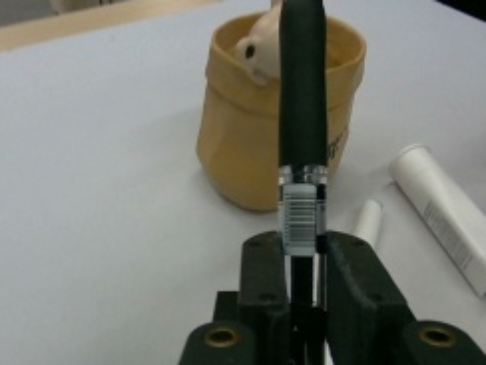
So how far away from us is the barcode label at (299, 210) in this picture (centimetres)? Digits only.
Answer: 8.8
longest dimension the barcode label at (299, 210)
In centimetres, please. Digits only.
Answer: 1.4
